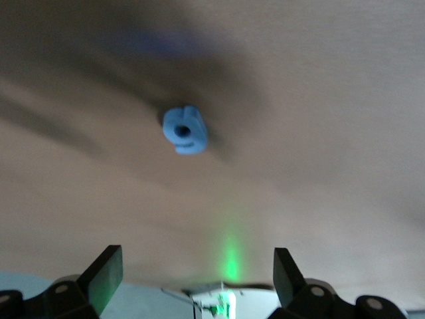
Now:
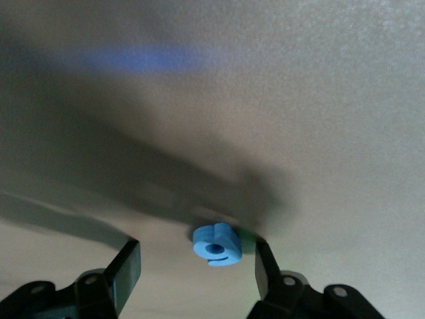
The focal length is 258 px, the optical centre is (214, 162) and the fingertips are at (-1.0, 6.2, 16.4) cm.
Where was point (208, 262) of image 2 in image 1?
[175, 148]
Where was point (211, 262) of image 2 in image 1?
[178, 149]
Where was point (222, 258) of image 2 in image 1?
[188, 144]
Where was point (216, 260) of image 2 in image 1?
[182, 145]
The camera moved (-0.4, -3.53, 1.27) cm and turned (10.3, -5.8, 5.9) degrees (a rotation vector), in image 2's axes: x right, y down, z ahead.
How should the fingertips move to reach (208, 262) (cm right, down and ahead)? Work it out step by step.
Same point in image 1: (175, 148)
Lens distortion: small
Corrected for the turn = (175, 148) rotated by (-10.3, 5.8, -5.9) degrees = (202, 197)
Disparity in y = 197 - 262 = -65 px
Pixels from centre = 197 - 162 = 35 px
Depth = (focal length × move down - pixels from centre × move ahead) / disparity = (258 × (-3.53) - 35 × 1.27) / (-65) = (-910.74 - 44.45) / (-65) = -955.19 / (-65) = 14.7 cm
Right of the camera = (x - centre x) × depth / focal length = (208 - 214) × 14.7 / 258 = -0.3 cm
Down from the camera = (y - centre y) × depth / focal length = (262 - 162) × 14.7 / 258 = 5.7 cm
Offset = (right, down, depth) - fingertips = (-0.3, 5.7, 14.7) - (-1.0, 6.2, 16.4) = (0.7, -0.5, -1.7) cm
Between the fingers? yes
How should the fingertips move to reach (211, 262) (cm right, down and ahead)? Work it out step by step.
Same point in image 1: (178, 149)
Lens distortion: small
Corrected for the turn = (178, 149) rotated by (-10.3, 5.8, -5.9) degrees = (205, 198)
Disparity in y = 198 - 262 = -64 px
Pixels from centre = 198 - 162 = 36 px
Depth = (focal length × move down - pixels from centre × move ahead) / disparity = (258 × (-3.53) - 36 × 1.27) / (-64) = (-910.74 - 45.72) / (-64) = -956.46 / (-64) = 14.9 cm
Right of the camera = (x - centre x) × depth / focal length = (211 - 214) × 14.9 / 258 = -0.2 cm
Down from the camera = (y - centre y) × depth / focal length = (262 - 162) × 14.9 / 258 = 5.8 cm
Offset = (right, down, depth) - fingertips = (-0.2, 5.8, 14.9) - (-1.0, 6.2, 16.4) = (0.8, -0.4, -1.5) cm
Between the fingers? yes
